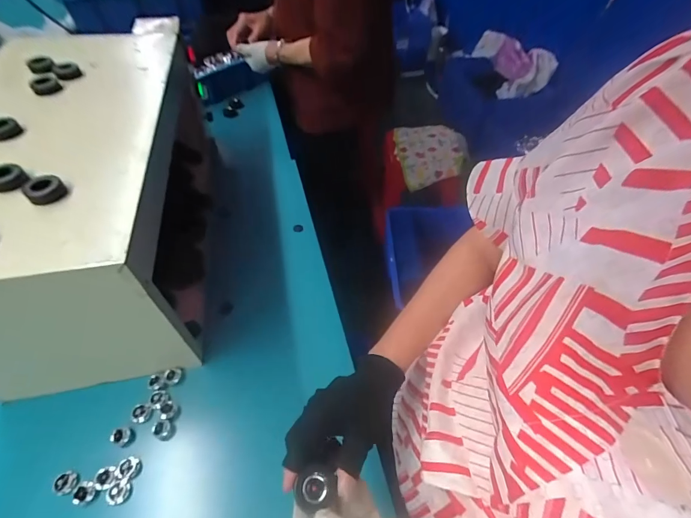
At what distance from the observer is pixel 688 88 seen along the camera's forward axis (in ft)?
0.62

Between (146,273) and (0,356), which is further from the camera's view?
(0,356)

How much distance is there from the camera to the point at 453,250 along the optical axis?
43.7 centimetres

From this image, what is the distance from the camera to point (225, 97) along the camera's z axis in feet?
4.07

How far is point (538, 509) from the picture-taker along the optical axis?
198 mm

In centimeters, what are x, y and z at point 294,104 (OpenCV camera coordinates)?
(-16.5, -50.2, 112.8)

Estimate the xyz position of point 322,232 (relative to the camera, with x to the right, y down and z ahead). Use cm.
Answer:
(-14.7, -17.0, 221.1)

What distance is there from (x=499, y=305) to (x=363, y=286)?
7.316 ft

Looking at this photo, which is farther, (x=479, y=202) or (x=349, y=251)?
(x=349, y=251)

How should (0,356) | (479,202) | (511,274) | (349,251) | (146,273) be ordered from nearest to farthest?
1. (511,274)
2. (479,202)
3. (146,273)
4. (0,356)
5. (349,251)

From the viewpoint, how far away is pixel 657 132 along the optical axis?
0.20 meters

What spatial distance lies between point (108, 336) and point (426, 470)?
47.4 cm

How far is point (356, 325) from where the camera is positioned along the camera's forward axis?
8.427 ft

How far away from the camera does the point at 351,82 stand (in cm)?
110.4

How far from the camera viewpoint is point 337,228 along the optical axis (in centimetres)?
222.8

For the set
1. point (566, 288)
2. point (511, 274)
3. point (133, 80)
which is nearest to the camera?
point (566, 288)

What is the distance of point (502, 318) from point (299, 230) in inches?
22.15

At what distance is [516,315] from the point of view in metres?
0.25

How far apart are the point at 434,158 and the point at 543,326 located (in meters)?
1.35

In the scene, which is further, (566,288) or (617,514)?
(566,288)

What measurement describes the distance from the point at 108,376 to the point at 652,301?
2.154ft

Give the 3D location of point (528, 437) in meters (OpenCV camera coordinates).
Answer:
(0.113, 0.110, 0.214)

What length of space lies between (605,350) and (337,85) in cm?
105.4
